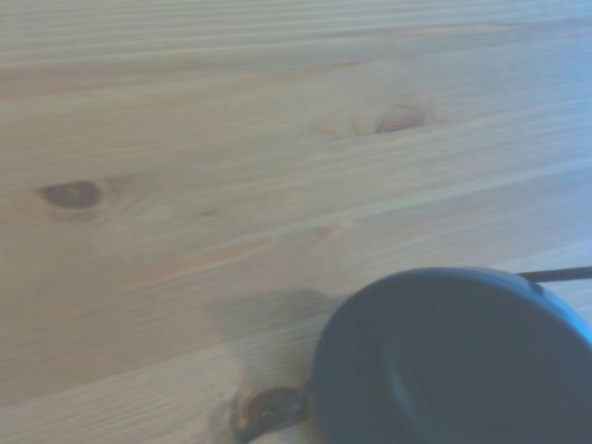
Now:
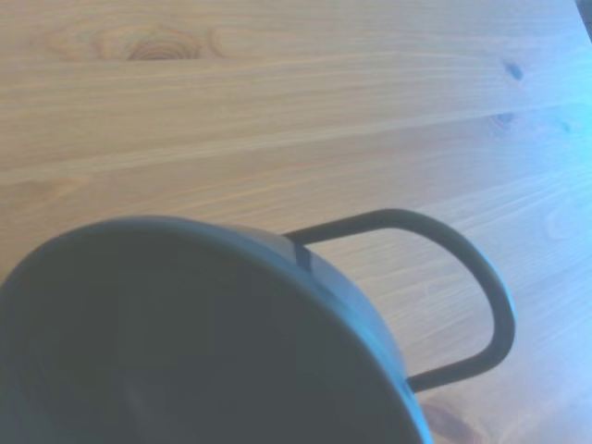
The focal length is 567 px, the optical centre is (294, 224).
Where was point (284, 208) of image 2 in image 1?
[488, 243]
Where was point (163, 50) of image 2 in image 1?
[397, 123]
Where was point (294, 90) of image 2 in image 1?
[495, 144]
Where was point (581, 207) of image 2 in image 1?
out of view
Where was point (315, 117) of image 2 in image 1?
[513, 166]
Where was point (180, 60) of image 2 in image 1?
[410, 129]
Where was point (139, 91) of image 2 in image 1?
[382, 156]
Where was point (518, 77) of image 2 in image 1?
out of view
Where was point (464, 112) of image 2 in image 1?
out of view
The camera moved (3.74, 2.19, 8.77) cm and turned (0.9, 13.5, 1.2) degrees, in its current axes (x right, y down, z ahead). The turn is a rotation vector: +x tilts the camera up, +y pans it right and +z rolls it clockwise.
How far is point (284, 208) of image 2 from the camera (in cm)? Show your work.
In image 1: (488, 243)
Lens distortion: small
With the camera's turn undone = (488, 243) rotated by (-0.9, -13.5, -1.2) degrees = (348, 248)
Disparity in x = 348 - 284 = 64 px
Pixels from centre = 348 - 294 = 54 px
Depth = (focal length × move right - pixels from centre × move ahead) / disparity = (567 × 3.74 - 54 × 8.77) / 64 = (2120.58 - 473.58) / 64 = 1647 / 64 = 25.7 cm
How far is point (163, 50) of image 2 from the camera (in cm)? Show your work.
In image 1: (397, 123)
Lens distortion: small
With the camera's turn undone = (397, 123) rotated by (-0.9, -13.5, -1.2) degrees = (260, 133)
Disparity in x = 260 - 163 = 97 px
Pixels from centre = 260 - 294 = -34 px
Depth = (focal length × move right - pixels from centre × move ahead) / disparity = (567 × 3.74 - (-34) × 8.77) / 97 = (2120.58 - (-298.18)) / 97 = 2418.76 / 97 = 24.9 cm
